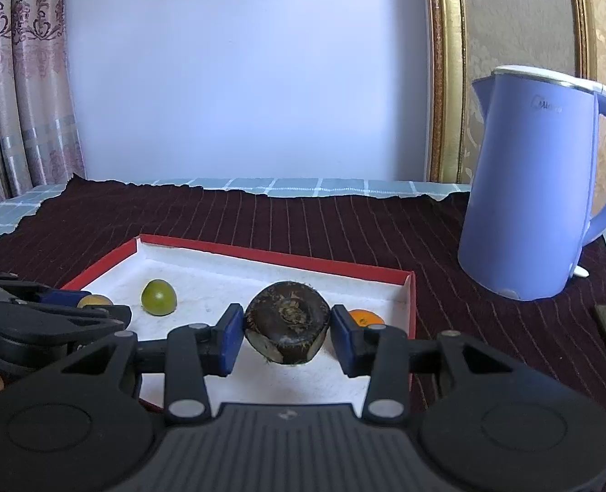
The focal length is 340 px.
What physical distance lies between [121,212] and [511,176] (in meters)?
0.585

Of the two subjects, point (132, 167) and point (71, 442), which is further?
point (132, 167)

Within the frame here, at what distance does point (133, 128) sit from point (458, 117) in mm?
957

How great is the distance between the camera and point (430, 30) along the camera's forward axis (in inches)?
22.40

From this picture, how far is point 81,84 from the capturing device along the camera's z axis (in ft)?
3.081

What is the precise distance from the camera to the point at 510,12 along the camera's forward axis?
490 mm

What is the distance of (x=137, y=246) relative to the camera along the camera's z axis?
0.375 meters

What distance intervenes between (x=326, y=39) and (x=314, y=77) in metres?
0.104

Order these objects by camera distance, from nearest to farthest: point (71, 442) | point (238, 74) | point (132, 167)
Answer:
point (71, 442) < point (238, 74) < point (132, 167)

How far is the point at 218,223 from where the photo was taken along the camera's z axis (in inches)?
19.14

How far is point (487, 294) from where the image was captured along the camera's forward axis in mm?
316

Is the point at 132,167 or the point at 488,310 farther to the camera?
the point at 132,167

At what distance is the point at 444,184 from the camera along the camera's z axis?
62.8cm

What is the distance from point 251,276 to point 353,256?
0.400 feet

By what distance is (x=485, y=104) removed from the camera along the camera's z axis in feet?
0.992

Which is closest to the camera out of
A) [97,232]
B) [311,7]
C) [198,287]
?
[198,287]

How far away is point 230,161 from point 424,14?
0.662 meters

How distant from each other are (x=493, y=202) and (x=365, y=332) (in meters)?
0.278

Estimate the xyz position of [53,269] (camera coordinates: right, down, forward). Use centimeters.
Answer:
(-34.0, 3.6, 37.4)

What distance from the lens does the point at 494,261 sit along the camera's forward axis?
314mm

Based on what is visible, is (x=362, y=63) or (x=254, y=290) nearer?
(x=254, y=290)

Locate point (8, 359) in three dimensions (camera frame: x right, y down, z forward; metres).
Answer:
(-0.123, 0.050, 0.097)

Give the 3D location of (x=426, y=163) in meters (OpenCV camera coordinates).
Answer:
(0.285, -0.188, 0.732)
